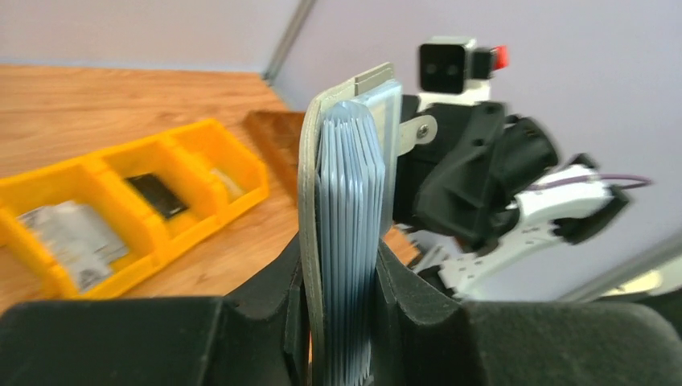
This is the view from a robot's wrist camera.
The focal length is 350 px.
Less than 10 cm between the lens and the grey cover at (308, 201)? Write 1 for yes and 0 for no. 1
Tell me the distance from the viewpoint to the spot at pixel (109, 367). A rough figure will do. approximately 3 cm
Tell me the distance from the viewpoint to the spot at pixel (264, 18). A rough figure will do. approximately 92 cm
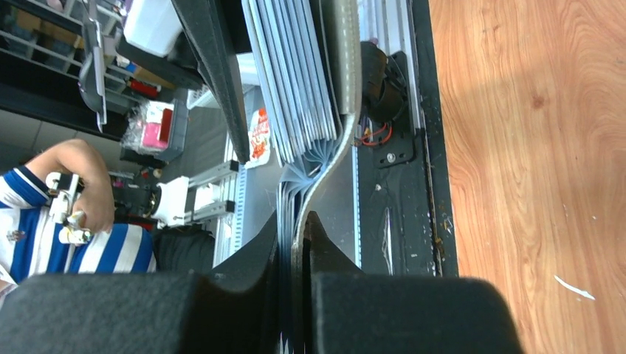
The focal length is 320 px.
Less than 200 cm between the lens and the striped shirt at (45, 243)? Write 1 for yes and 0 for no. 1
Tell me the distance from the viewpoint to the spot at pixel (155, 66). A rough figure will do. approximately 44 cm
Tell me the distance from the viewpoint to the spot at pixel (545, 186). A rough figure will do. approximately 35 cm
